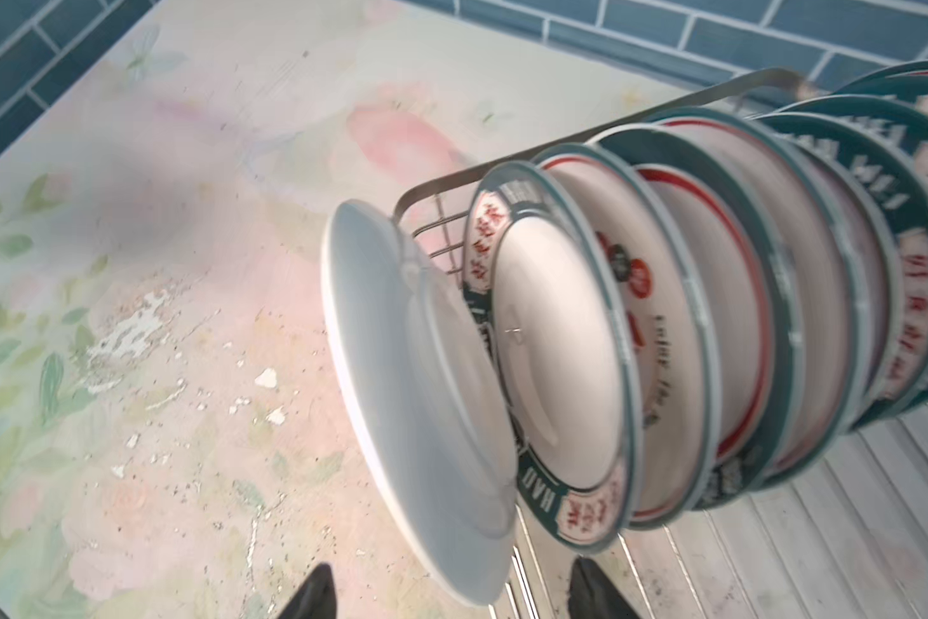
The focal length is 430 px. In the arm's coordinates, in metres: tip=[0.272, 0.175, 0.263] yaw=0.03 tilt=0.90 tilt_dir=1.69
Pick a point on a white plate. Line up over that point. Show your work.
White plate: at (414, 371)
Where the gripper would land: (466, 569)
Gap right in the image ~ -0.016 m
Gap up in the image ~ 0.064 m
Image right, in the arm's axes = (cos(yaw), sin(yaw)) = (cos(0.03), sin(0.03)) = (1.000, 0.030)
Image up, in the arm's axes = (-sin(yaw), cos(yaw)) = (-0.030, 1.000)
Move = gap right * image right + gap up * image up = -0.016 * (1.000, 0.030) + 0.064 * (-0.030, 1.000) = (-0.018, 0.064) m
New position = tip + move = (0.272, 0.175) + (-0.018, 0.064) = (0.254, 0.239) m
Distance to move = sqrt((-0.018)**2 + 0.064**2) = 0.066 m
Lined up already (within 0.02 m)? 0.066 >= 0.02, so no
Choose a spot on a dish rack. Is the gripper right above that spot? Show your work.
Dish rack: at (859, 583)
Where the gripper would land: (466, 569)
Gap right in the image ~ 0.256 m
Gap up in the image ~ -0.015 m
Image right, in the arm's axes = (cos(yaw), sin(yaw)) = (cos(0.03), sin(0.03)) = (1.000, 0.030)
Image up, in the arm's axes = (-sin(yaw), cos(yaw)) = (-0.030, 1.000)
Move = gap right * image right + gap up * image up = 0.256 * (1.000, 0.030) + (-0.015) * (-0.030, 1.000) = (0.256, -0.007) m
New position = tip + move = (0.272, 0.175) + (0.256, -0.007) = (0.528, 0.168) m
Distance to move = sqrt(0.256**2 + (-0.007)**2) = 0.256 m
Lined up (within 0.02 m)? 0.256 >= 0.02, so no
